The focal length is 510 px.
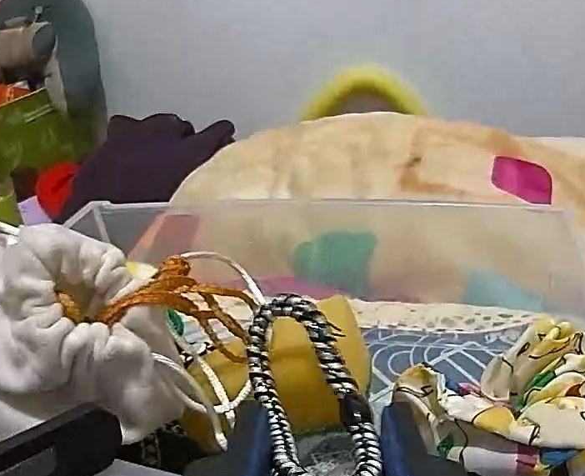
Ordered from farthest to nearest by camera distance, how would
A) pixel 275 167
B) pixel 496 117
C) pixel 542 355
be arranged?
pixel 496 117 → pixel 275 167 → pixel 542 355

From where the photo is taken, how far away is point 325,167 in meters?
0.673

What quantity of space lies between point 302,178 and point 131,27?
1.209m

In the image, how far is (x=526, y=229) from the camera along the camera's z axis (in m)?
0.219

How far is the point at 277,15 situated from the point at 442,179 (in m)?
1.003

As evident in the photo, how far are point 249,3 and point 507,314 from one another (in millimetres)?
1396

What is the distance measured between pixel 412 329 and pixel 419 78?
1.266 metres

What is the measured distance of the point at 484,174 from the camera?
0.629 m

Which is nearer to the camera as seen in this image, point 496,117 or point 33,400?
point 33,400

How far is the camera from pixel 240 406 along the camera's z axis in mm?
112

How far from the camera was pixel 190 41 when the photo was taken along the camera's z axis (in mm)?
1526

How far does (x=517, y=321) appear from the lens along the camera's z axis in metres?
0.249

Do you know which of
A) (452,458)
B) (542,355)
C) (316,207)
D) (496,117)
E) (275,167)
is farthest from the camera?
(496,117)

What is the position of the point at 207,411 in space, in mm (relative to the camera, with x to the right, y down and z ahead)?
(-26, 51, 146)

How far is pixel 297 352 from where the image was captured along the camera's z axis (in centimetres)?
15.0

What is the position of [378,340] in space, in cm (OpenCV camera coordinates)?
(4.4, 5.2, 25.6)

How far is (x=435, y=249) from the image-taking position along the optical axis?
0.241 metres

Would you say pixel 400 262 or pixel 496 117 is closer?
pixel 400 262

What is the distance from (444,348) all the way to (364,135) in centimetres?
51.3

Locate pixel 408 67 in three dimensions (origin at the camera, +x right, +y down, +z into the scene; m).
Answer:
(0.319, -0.486, 1.375)

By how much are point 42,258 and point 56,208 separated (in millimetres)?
1000

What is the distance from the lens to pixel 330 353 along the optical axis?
138mm

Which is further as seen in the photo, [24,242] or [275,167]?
[275,167]
